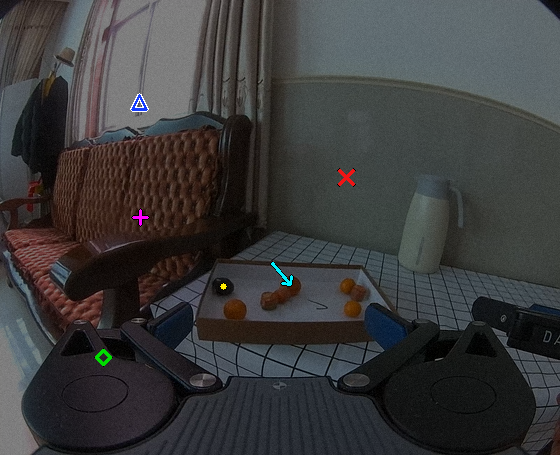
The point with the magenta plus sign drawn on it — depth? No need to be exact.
approx. 90 cm
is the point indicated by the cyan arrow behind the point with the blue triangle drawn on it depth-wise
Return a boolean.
false
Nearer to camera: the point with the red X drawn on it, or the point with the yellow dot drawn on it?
the point with the yellow dot drawn on it
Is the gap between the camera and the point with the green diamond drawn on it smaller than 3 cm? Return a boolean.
false
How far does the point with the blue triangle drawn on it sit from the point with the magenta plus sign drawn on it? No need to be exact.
approx. 82 cm
